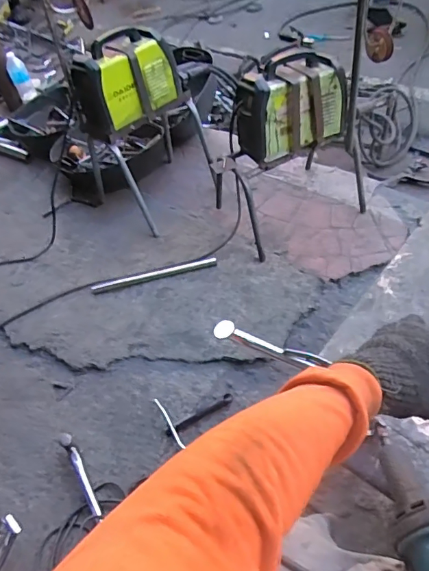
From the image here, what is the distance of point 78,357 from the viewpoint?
4.178ft

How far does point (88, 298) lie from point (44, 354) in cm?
20.7

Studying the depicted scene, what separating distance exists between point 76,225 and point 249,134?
0.707 metres

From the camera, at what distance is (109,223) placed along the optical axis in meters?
1.604

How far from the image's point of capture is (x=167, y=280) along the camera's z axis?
1429 millimetres

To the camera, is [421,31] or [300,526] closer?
[300,526]

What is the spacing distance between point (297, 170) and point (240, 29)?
1.317m

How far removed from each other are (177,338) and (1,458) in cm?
52.8

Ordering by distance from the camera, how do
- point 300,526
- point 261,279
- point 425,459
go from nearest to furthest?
point 300,526 < point 425,459 < point 261,279

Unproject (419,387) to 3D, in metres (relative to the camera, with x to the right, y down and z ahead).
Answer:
(0.202, 0.101, 0.451)

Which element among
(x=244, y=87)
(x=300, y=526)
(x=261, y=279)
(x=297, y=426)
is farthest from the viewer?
(x=261, y=279)

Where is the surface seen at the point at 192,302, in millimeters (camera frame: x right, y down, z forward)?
(-65, 50, 1365)

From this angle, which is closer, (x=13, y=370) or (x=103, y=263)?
(x=13, y=370)

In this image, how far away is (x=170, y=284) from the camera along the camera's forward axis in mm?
1420

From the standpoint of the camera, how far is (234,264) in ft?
4.647

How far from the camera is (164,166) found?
68.11 inches

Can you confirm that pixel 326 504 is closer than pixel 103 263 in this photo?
Yes

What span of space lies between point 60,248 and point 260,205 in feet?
2.250

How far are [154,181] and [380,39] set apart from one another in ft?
2.807

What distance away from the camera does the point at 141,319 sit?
1334 mm

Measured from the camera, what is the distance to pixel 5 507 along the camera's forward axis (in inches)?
42.47

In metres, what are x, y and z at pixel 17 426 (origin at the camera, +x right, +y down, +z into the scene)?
(-0.500, 0.359, 1.158)

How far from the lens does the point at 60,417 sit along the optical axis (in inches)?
47.04
